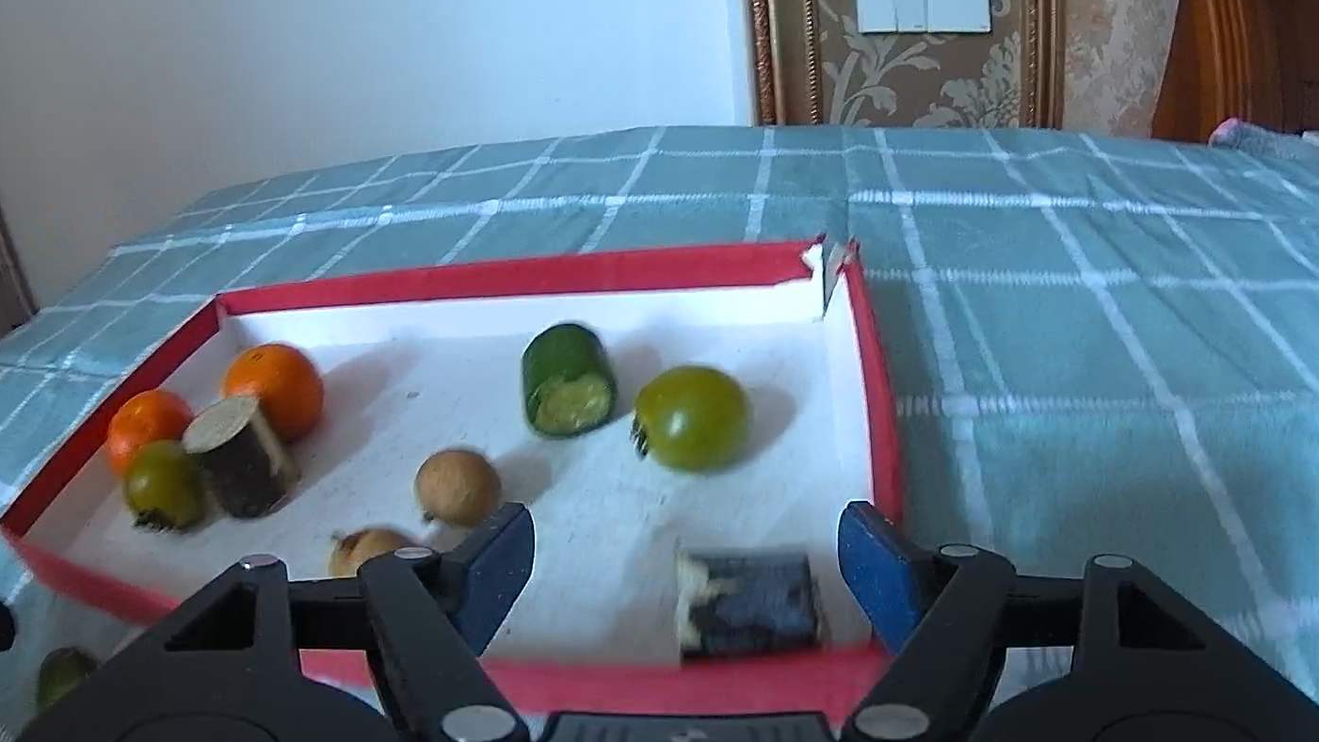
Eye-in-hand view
> If I'm looking through this camera, how far away is the smooth round green tomato located at <691, 420>?
A) 45.4 centimeters
B) 21.0 centimeters
B
> Looking at the smooth round green tomato located at <691, 420>, how wide is it?
A) 3.6 centimeters
B) 7.3 centimeters
A
